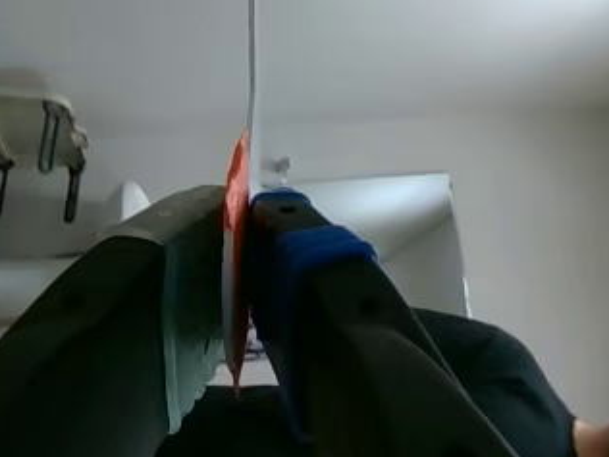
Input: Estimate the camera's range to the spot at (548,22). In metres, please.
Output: 1.936 metres
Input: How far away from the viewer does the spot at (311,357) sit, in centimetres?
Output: 10.1 centimetres
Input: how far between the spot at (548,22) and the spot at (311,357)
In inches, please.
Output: 79.6 inches
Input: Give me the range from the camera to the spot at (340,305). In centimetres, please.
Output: 9.3 centimetres
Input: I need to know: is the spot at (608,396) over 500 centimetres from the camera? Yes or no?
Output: No
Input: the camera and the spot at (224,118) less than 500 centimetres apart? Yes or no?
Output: Yes
